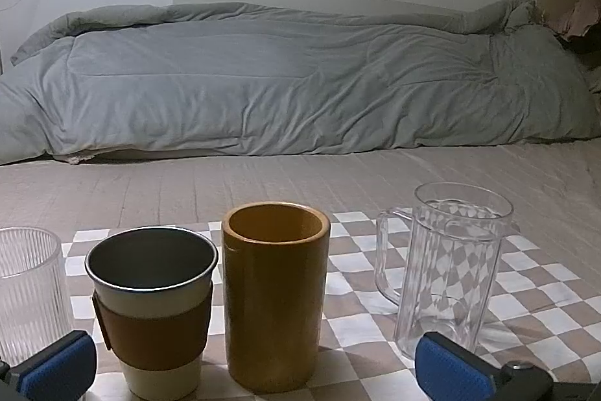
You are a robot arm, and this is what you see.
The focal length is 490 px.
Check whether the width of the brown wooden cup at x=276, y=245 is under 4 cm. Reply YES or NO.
NO
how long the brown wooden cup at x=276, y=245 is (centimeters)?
13.3 cm
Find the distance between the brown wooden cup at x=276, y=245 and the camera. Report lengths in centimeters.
28.5 cm
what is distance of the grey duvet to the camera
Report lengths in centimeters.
110.0 cm
